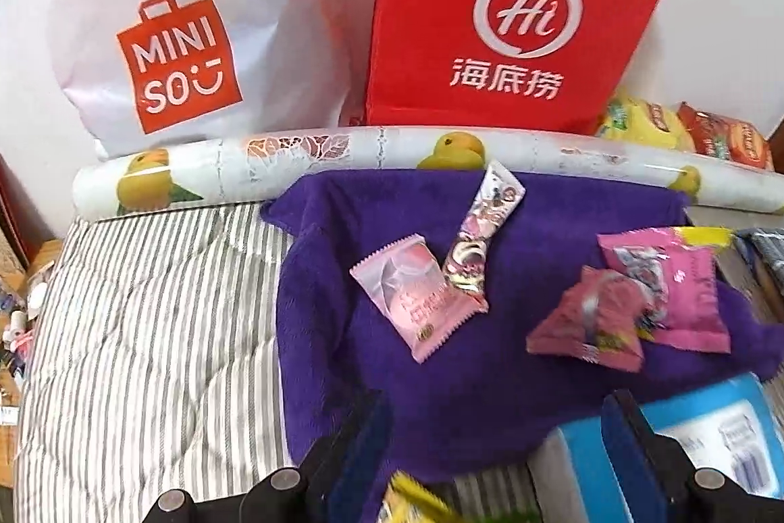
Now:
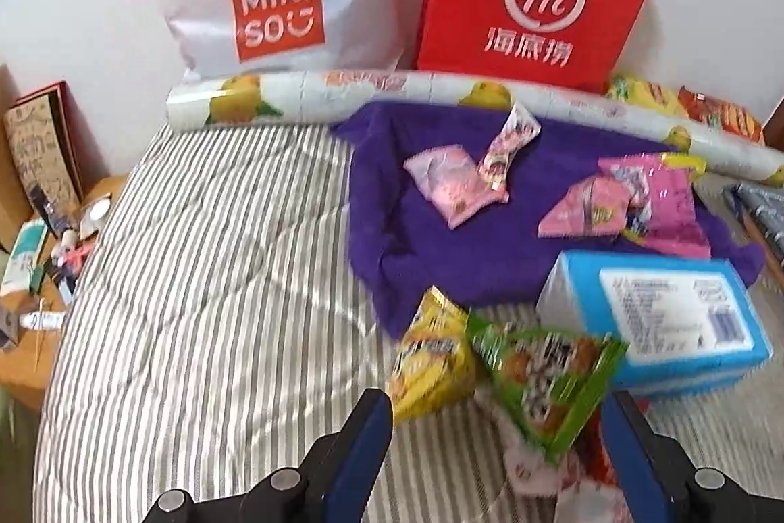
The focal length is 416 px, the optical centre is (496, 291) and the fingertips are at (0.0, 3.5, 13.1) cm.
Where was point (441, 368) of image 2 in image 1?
out of view
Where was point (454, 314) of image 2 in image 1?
[429, 515]
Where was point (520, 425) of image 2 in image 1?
out of view
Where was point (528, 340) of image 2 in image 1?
out of view
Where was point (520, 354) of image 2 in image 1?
out of view
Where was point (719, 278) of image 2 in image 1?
[745, 408]
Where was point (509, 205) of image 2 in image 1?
[489, 314]
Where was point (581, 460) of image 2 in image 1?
out of view
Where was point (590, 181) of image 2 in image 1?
[592, 282]
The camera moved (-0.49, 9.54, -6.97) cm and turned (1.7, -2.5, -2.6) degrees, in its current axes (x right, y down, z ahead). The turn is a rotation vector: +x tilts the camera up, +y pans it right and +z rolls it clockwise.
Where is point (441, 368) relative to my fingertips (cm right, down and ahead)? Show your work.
Match in image 1: out of view, so can't triangulate
Estimated depth ≈ 19.3 cm
Right of the camera = (x - centre x) · depth / focal length = (441 - 496) · 19.3 / 416 = -2.6 cm
Down from the camera = (y - centre y) · depth / focal length = (368 - 291) · 19.3 / 416 = 3.6 cm
From the fingertips = (right, down, depth) - fingertips = (-2.6, 3.6, 19.3) - (0.0, 3.5, 13.1) = (-2.6, 0.1, 6.2) cm
Between the fingers? no
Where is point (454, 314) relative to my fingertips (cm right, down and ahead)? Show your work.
Match in image 1: (429, 515)
Lens distortion: too large to triangulate
Estimated depth ≈ 23.8 cm
Right of the camera = (x - centre x) · depth / focal length = (454 - 496) · 23.8 / 416 = -2.4 cm
Down from the camera = (y - centre y) · depth / focal length = (314 - 291) · 23.8 / 416 = 1.3 cm
From the fingertips = (right, down, depth) - fingertips = (-2.4, 1.3, 23.8) - (0.0, 3.5, 13.1) = (-2.4, -2.2, 10.7) cm
Between the fingers? no
